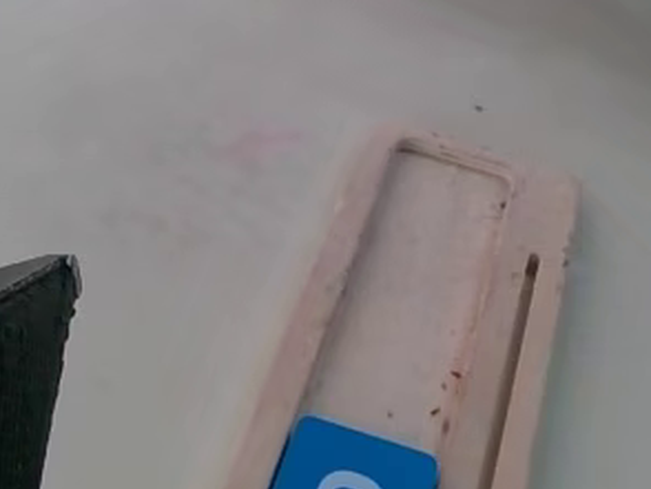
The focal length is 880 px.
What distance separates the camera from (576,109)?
0.853 ft

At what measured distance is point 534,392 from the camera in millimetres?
197

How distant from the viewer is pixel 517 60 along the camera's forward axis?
27.0 cm

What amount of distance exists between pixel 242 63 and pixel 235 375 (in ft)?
0.34

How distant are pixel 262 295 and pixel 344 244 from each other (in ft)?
0.08

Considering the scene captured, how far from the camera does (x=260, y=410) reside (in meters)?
0.19

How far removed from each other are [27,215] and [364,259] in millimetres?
84

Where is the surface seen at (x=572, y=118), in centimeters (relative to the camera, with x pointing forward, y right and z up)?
(25.7, 7.2, 3.7)

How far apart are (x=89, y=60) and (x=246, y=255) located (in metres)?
0.08

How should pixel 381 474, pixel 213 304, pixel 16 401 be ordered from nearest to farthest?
pixel 16 401
pixel 381 474
pixel 213 304

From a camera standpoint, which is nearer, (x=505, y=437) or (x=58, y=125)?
(x=505, y=437)

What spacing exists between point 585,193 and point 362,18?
0.09 meters

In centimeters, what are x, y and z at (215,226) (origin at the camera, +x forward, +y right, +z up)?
(22.1, -2.8, 0.5)

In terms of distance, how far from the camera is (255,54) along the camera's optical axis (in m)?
0.26

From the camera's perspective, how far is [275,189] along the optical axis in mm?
230

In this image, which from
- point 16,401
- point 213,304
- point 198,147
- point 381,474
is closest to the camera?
point 16,401

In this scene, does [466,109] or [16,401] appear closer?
[16,401]

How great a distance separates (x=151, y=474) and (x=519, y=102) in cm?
15.0

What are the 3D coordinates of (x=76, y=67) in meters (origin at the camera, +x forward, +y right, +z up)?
(0.248, -0.072, 0.051)

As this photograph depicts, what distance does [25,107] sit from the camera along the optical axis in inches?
9.35

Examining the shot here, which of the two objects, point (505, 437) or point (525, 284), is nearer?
point (505, 437)

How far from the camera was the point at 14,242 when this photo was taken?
212mm

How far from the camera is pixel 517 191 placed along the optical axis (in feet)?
0.76
